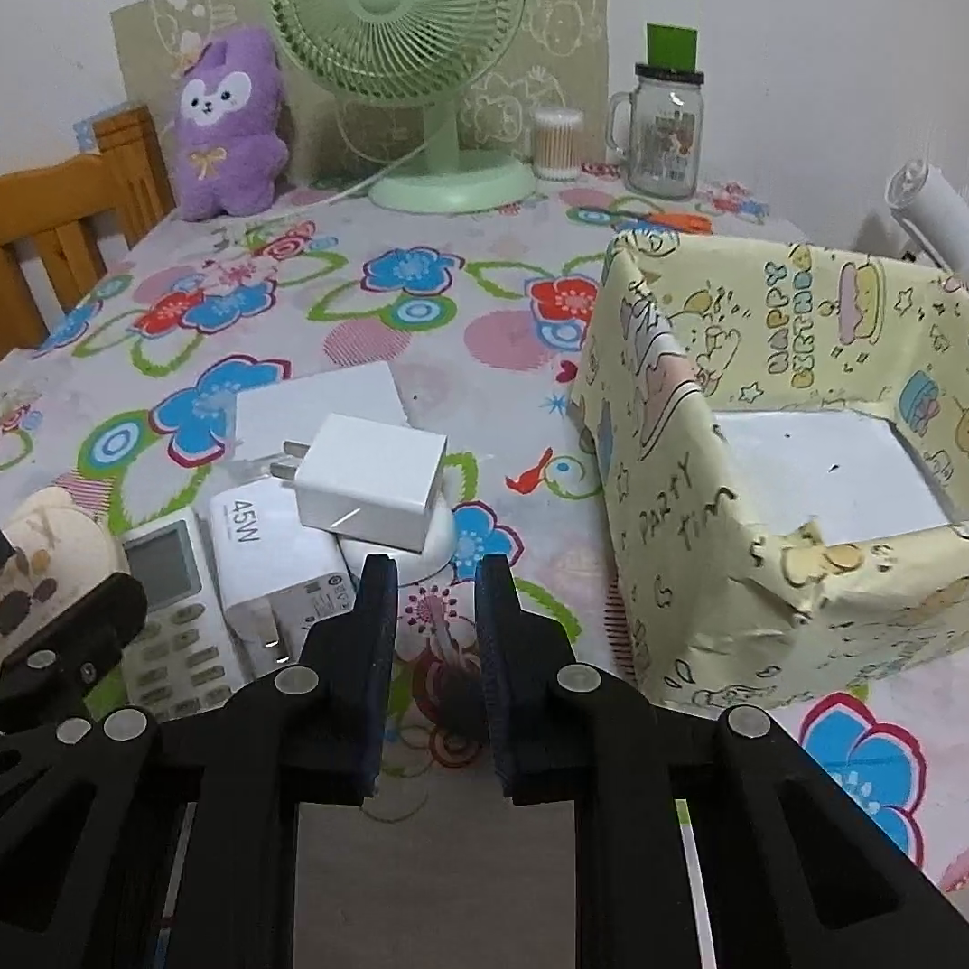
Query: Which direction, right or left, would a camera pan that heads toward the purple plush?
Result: left
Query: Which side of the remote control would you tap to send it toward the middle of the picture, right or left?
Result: left
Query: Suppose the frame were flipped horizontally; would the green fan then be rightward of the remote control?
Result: no
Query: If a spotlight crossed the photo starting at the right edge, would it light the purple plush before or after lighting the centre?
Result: after
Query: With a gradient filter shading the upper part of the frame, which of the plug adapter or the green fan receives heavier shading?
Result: the green fan
